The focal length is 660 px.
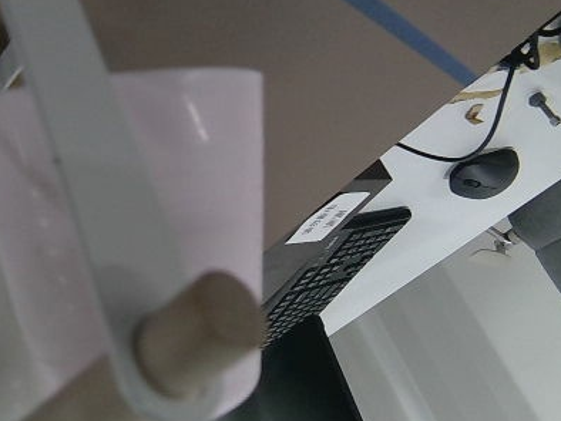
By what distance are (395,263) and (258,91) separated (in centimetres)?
94.1

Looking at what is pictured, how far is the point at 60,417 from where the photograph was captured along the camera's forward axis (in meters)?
0.10

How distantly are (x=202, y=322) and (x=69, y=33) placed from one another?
6.8 cm

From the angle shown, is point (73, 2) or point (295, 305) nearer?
point (73, 2)

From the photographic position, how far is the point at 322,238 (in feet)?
2.17

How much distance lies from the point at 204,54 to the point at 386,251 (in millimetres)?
736

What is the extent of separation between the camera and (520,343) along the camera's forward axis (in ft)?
7.63

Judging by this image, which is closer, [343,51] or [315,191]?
[343,51]

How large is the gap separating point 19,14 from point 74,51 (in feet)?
0.04

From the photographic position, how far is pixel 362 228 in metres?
0.83

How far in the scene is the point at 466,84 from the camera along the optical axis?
0.44 meters

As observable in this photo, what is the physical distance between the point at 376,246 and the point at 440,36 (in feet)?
1.80

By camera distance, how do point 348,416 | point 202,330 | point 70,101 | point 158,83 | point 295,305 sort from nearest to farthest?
point 202,330
point 70,101
point 158,83
point 348,416
point 295,305

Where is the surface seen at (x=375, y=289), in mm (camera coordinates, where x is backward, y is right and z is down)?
(-1151, 163, 137)

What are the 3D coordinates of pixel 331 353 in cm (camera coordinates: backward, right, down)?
(-60.5, 4.6, 13.1)

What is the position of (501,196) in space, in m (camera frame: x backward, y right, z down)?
(-1.017, 0.333, -0.020)

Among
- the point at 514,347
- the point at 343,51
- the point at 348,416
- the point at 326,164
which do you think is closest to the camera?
the point at 343,51

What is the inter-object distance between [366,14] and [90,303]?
0.787 ft

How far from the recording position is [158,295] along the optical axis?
10.0 centimetres

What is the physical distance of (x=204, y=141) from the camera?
0.15 m

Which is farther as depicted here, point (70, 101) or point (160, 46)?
point (160, 46)

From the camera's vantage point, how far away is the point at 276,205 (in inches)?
18.42

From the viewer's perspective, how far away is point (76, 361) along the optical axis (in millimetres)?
146
